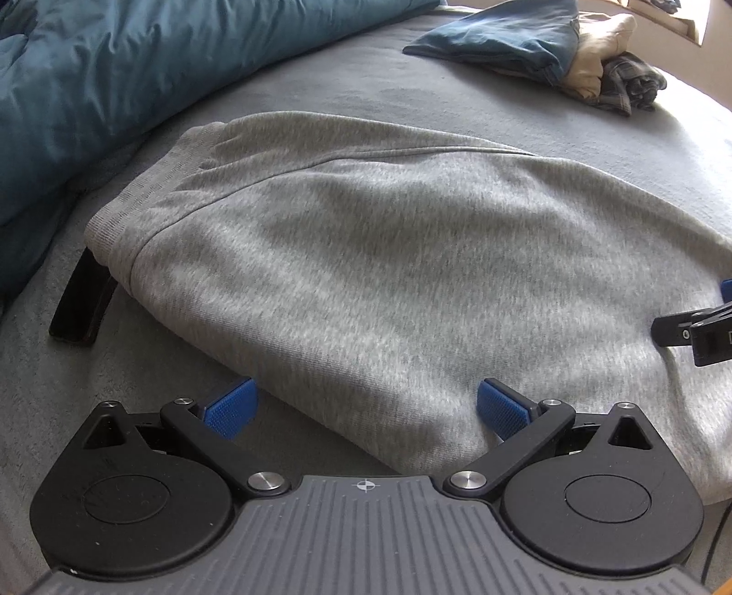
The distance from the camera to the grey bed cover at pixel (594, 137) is 0.266 meters.
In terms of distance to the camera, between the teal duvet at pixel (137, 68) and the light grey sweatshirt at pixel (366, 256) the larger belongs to the teal duvet.
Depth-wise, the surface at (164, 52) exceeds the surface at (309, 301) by 0.087 meters.
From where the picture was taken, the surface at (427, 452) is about 0.128 meters away.
